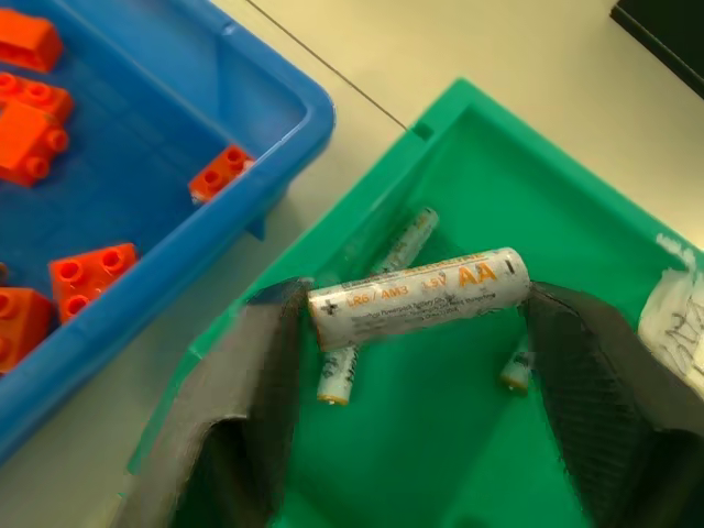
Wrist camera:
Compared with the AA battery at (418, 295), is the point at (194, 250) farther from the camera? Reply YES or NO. YES
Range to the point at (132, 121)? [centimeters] 22.4
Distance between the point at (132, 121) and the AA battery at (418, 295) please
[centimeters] 19.8
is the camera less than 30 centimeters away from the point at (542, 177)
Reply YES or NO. YES
